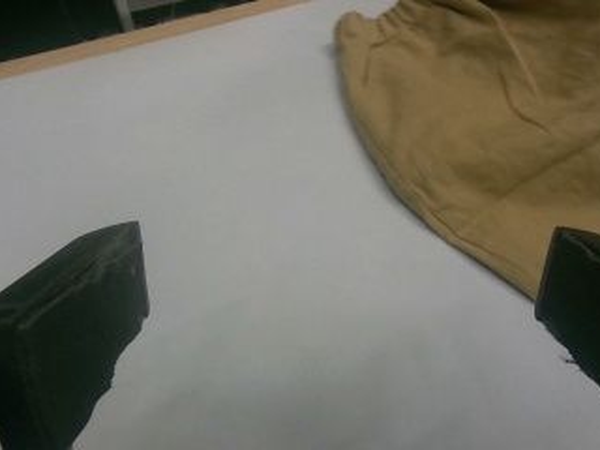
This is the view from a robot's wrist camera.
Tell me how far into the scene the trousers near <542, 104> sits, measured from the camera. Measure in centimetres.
The camera is 25.4 cm from the trousers near <542, 104>.
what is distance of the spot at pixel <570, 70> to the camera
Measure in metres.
Looks like 0.262 m.
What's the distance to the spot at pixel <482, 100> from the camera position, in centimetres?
Depth: 26.5 cm.
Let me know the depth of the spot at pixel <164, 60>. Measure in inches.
Its depth is about 13.7 in.
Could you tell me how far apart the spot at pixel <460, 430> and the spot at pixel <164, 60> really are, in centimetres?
The distance is about 34.3 cm.
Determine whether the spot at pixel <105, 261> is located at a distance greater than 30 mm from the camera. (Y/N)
Y
